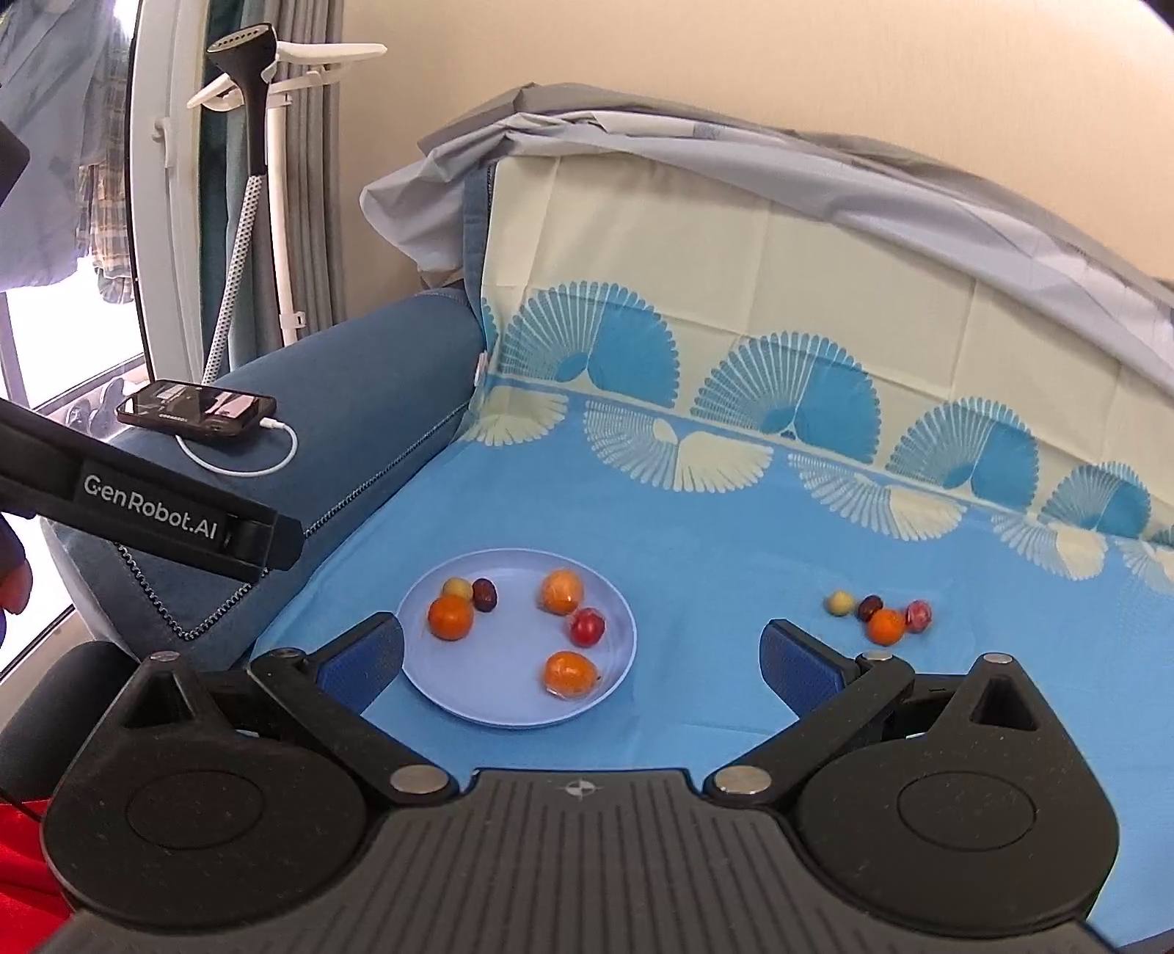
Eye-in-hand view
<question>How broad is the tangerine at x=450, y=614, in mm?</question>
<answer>39 millimetres</answer>
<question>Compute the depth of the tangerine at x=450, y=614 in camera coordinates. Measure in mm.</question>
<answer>436 millimetres</answer>
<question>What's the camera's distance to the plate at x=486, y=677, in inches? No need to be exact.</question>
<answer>16 inches</answer>
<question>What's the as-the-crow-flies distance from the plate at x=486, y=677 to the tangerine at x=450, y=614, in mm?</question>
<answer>61 millimetres</answer>
